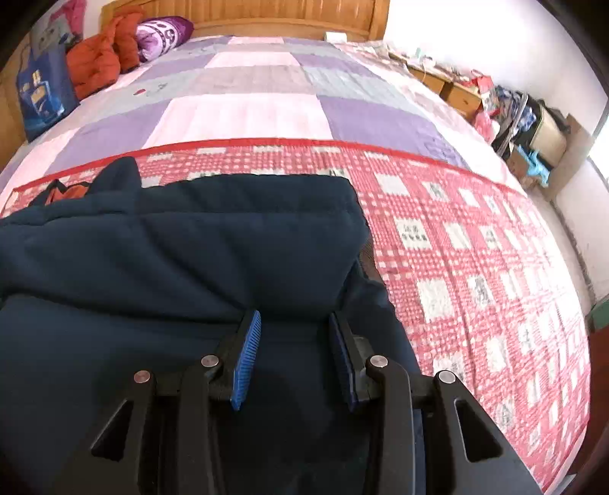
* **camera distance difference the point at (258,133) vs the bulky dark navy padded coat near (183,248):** 0.193 m
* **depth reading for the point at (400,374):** 0.068 m
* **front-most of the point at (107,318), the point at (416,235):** The point at (107,318)
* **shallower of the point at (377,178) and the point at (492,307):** The point at (492,307)
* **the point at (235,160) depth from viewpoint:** 0.277 m
